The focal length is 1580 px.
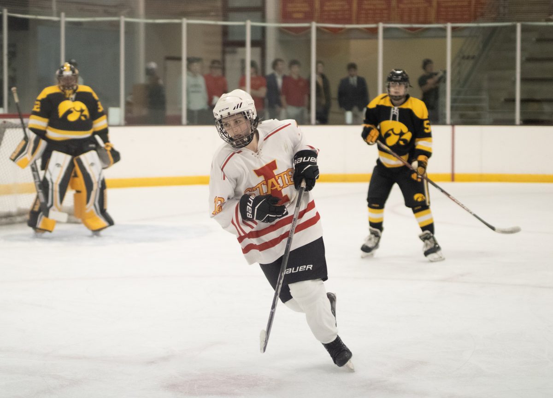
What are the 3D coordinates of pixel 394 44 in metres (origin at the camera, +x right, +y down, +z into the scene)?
(1.36, -1.78, 18.23)

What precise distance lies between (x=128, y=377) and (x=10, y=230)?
21.8ft

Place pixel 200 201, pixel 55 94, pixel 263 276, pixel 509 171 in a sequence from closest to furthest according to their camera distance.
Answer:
pixel 263 276
pixel 55 94
pixel 200 201
pixel 509 171

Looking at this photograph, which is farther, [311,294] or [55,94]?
[55,94]

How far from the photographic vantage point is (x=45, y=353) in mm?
5645

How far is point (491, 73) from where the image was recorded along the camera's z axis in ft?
60.2

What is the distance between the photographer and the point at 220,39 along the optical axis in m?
17.7

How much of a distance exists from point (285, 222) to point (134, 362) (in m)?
0.75

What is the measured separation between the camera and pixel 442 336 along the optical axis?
602 cm

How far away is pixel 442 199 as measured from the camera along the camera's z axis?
14.9 meters

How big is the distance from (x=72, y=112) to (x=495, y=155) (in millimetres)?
8079

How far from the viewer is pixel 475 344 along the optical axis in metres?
5.80

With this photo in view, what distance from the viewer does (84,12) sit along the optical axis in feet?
59.4

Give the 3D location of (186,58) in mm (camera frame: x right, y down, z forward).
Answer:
(-985, -1547, 17375)

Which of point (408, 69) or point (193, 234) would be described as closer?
point (193, 234)

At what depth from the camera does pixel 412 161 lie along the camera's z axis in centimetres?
912

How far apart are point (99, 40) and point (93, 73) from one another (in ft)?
1.28

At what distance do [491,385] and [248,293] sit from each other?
281 centimetres

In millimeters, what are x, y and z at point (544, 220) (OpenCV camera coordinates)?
(2085, 166, 12281)

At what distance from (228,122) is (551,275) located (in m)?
3.82

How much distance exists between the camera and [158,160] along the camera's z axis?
17125 millimetres

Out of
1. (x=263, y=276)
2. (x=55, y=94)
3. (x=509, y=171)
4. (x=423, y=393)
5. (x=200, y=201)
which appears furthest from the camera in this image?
(x=509, y=171)

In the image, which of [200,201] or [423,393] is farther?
[200,201]
